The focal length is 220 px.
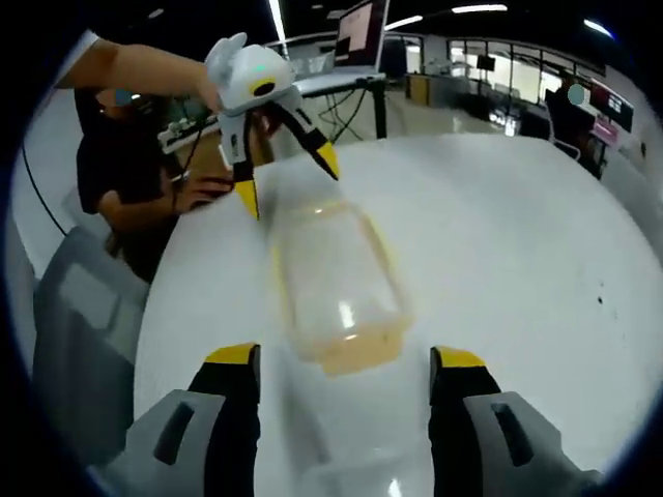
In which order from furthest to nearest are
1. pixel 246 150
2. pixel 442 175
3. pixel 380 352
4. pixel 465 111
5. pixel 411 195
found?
1. pixel 465 111
2. pixel 442 175
3. pixel 411 195
4. pixel 246 150
5. pixel 380 352

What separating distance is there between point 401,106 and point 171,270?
4.709 meters

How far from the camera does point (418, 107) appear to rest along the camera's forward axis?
11.711 ft

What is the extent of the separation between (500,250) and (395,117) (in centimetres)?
360.9

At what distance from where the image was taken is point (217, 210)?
338mm

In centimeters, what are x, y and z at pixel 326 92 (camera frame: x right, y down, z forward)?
(-3.0, -33.1, 36.9)

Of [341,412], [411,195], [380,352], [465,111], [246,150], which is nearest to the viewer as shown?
[341,412]

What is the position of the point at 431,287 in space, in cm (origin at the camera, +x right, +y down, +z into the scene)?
(8.3, 3.3, 19.0)

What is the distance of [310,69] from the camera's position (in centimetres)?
367.2

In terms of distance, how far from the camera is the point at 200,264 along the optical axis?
9.93 inches

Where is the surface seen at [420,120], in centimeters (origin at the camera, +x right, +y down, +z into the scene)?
(125.8, -209.7, 289.6)

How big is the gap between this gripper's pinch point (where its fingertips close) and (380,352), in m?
0.042

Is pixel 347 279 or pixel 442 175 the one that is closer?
pixel 347 279

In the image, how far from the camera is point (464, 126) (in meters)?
2.685

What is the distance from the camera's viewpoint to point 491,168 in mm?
328

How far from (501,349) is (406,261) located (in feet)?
0.420

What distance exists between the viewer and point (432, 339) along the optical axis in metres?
0.157

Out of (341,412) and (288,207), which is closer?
(341,412)

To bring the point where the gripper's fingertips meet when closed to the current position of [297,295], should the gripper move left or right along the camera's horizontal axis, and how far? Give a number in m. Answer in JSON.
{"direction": "left", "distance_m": 0.052}

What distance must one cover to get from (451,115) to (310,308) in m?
4.456

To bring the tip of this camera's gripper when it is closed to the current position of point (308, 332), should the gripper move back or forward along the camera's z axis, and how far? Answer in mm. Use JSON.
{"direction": "forward", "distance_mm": 49}

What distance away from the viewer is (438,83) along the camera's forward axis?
3.103 metres

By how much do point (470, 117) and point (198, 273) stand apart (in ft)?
15.562

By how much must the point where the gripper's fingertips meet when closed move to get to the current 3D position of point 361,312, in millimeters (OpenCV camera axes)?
(6, -4, 56)

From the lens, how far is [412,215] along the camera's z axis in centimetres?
25.8

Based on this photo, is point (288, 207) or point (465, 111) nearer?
point (288, 207)

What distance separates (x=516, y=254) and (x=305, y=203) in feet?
0.938
